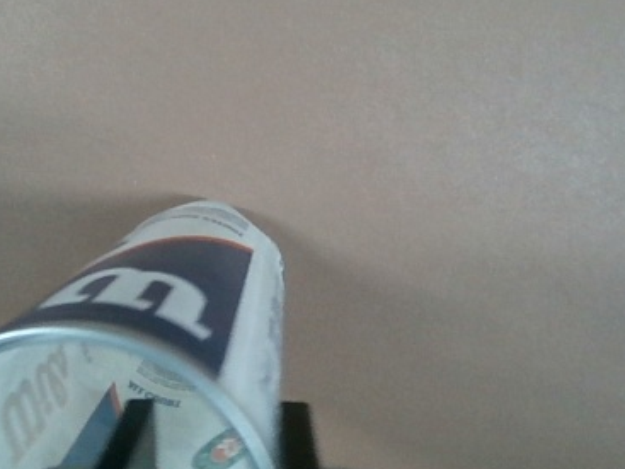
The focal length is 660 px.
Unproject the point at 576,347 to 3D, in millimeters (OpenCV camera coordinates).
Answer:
(133, 57, 347)

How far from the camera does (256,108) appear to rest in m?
0.31

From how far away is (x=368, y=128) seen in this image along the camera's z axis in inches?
12.50

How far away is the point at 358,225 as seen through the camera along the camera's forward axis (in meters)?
0.32

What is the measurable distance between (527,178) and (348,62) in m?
0.10

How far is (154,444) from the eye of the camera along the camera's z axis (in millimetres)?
155

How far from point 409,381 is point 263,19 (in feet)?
0.63

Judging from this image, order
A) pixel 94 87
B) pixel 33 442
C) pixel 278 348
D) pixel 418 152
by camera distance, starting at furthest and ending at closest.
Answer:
pixel 418 152, pixel 94 87, pixel 278 348, pixel 33 442

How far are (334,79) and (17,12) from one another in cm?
15.0

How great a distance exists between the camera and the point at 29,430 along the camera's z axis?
0.17 meters

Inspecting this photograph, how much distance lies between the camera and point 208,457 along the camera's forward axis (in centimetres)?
17.5

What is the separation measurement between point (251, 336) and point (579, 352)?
245 mm

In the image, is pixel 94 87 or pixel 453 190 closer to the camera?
pixel 94 87

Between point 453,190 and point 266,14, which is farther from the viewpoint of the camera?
point 453,190

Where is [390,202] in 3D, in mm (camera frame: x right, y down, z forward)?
(37, -16, 324)

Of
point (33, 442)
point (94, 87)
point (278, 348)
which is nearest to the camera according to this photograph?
point (33, 442)

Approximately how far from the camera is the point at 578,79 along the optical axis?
1.068ft

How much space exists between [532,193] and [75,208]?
0.727 feet

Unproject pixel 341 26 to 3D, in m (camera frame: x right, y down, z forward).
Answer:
(0.013, -0.097, 0.308)

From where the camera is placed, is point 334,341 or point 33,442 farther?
point 334,341

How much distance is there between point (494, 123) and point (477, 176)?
0.087 ft

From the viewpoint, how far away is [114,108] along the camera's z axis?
0.990 feet

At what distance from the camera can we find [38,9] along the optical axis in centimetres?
29.1
